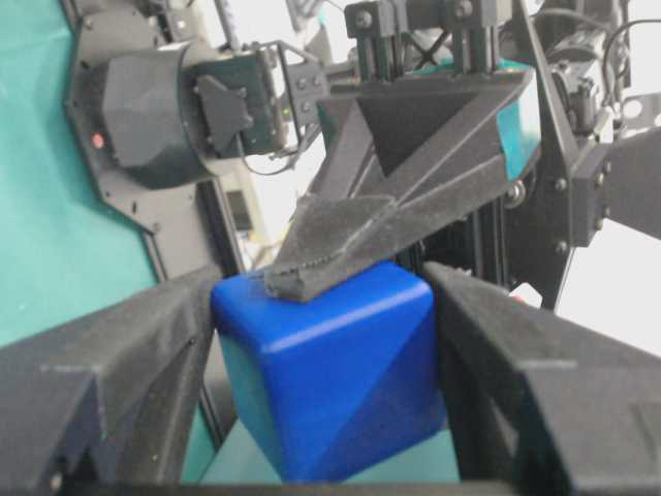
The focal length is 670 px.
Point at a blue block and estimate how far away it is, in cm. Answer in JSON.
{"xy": [334, 372], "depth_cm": 12.2}
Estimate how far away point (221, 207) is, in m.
0.744
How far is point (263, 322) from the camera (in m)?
0.123
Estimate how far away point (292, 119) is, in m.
0.573
